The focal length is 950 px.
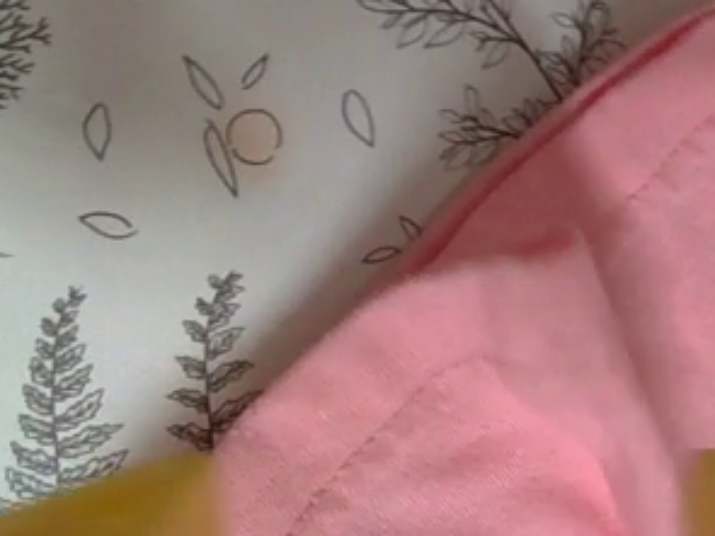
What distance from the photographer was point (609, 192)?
0.459ft

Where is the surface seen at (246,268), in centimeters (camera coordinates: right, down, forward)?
(-1.5, 0.0, 13.1)

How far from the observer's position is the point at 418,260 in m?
0.136

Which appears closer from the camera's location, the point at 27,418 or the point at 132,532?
the point at 132,532

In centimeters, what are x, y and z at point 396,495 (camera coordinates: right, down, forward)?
(0.6, 3.4, 14.7)

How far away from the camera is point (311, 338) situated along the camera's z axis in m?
0.136

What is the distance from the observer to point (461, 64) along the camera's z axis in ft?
0.422

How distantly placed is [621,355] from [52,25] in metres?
0.096

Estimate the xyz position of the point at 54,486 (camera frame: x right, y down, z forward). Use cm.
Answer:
(-4.0, 2.9, 13.4)

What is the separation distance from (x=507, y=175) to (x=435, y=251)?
0.015 metres

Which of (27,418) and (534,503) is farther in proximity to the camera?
(534,503)

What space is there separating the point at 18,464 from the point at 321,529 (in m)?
0.043

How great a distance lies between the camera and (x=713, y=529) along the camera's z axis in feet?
0.281

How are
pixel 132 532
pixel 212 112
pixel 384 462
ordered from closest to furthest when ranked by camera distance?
pixel 132 532 → pixel 212 112 → pixel 384 462

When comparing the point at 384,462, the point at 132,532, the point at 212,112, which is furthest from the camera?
the point at 384,462

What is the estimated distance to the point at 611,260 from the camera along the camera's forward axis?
0.144 m

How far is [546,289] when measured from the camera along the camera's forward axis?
143mm

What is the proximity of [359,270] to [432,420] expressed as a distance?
0.088 feet

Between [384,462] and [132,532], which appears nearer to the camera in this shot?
[132,532]

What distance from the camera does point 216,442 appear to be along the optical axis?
13.7 cm

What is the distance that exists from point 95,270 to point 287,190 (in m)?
0.027

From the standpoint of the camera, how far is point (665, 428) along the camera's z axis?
155mm
